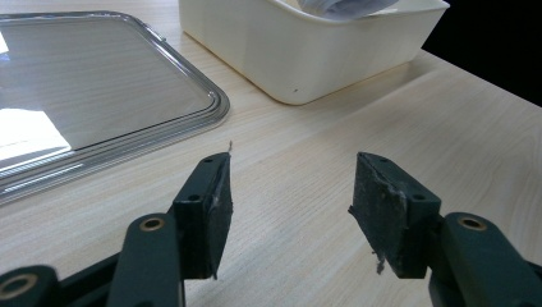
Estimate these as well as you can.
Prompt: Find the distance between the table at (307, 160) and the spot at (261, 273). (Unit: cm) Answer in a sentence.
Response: The distance of the table at (307, 160) from the spot at (261, 273) is about 9.0 cm.

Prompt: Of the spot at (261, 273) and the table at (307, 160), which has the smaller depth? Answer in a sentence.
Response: Of the table at (307, 160) and the spot at (261, 273), the one nearer the lens is the spot at (261, 273).

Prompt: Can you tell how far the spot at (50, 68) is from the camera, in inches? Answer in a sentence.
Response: Relative to the camera, the spot at (50, 68) sits at a depth of 8.3 in.

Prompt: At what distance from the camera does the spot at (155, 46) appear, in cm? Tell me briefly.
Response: The spot at (155, 46) sits 27.0 cm from the camera.

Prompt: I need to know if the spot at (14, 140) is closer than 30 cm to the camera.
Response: Yes.

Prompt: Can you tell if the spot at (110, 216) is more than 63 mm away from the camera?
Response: Yes.

